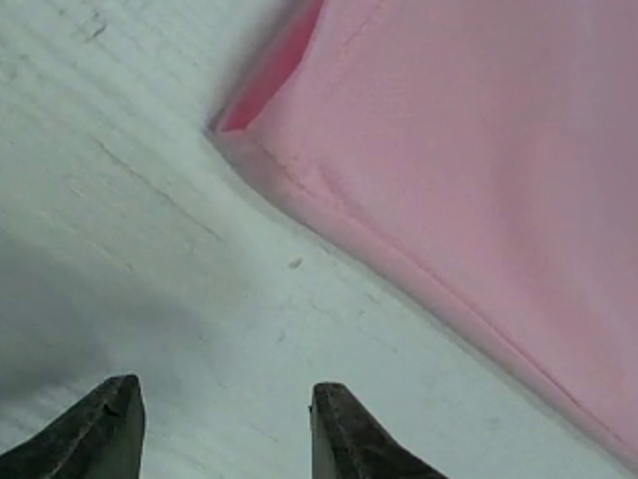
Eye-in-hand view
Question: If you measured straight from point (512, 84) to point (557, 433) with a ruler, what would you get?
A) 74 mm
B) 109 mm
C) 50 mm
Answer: B

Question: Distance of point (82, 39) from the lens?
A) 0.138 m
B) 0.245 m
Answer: A

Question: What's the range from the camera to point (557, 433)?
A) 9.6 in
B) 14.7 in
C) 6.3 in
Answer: A

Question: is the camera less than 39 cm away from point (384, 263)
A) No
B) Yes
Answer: B

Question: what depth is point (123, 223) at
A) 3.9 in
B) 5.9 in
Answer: B

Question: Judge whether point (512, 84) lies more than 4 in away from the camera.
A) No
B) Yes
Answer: B

